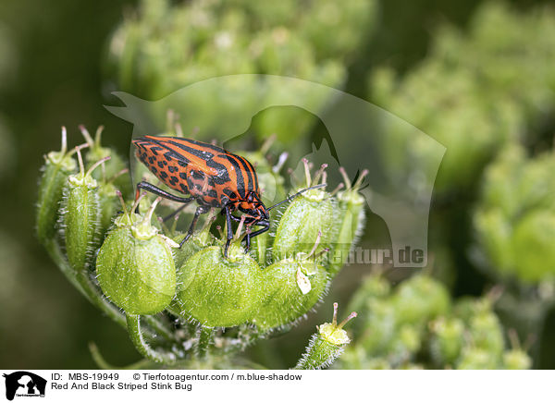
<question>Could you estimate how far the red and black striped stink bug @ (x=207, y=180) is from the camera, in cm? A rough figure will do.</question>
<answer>Looks like 7 centimeters.</answer>
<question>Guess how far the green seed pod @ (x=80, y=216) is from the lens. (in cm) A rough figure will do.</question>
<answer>Approximately 7 centimeters.</answer>
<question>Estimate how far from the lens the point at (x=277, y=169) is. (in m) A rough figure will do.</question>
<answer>It's 0.08 meters away.</answer>
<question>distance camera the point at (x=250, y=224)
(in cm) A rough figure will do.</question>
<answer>The point at (x=250, y=224) sits about 7 centimeters away.</answer>
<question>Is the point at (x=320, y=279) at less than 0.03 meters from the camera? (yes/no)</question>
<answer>No</answer>
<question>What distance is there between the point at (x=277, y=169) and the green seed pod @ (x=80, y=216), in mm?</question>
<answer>I get 16 millimeters.</answer>
